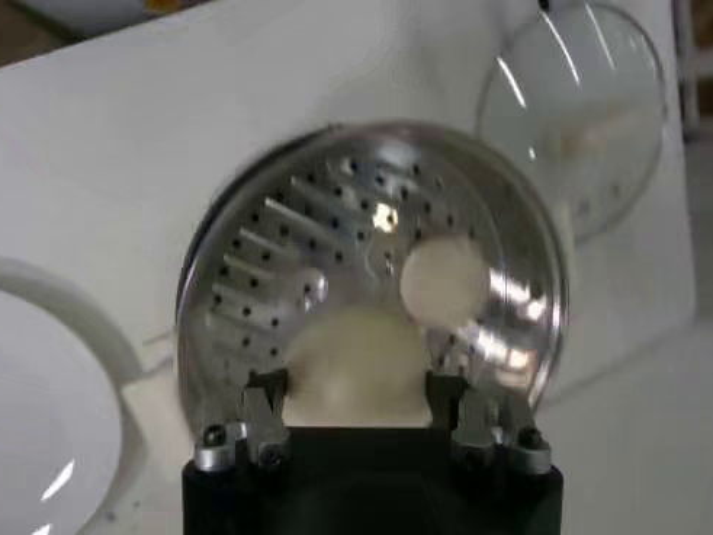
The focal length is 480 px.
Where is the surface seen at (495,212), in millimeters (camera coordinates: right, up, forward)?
(112, 44, 389)

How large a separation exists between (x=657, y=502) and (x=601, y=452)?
81 millimetres

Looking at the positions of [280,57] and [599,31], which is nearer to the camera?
[280,57]

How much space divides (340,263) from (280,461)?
9.86 inches

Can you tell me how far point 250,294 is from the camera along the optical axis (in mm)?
364

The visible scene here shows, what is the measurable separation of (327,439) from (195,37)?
0.420 metres

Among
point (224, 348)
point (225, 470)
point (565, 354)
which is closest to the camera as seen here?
point (225, 470)

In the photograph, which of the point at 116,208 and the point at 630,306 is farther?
the point at 630,306

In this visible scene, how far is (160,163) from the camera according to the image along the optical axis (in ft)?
1.488

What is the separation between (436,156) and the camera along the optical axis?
0.370m

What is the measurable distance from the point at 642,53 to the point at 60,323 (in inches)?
28.64

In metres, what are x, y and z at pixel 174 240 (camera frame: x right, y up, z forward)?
(-0.184, 0.027, 0.471)

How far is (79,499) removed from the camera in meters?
0.475

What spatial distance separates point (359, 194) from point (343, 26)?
0.715 ft

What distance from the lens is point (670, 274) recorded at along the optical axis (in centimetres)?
70.9

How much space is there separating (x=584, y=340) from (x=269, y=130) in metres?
0.517

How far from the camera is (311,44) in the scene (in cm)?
48.0

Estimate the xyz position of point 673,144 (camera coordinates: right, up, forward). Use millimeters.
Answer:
(423, 164, 655)

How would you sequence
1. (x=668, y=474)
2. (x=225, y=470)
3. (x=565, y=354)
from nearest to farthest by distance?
(x=225, y=470) < (x=668, y=474) < (x=565, y=354)

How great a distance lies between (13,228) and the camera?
421 millimetres

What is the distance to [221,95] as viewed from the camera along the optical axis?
460 millimetres

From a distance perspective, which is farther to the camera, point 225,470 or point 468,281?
point 468,281

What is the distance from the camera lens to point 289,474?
0.141m
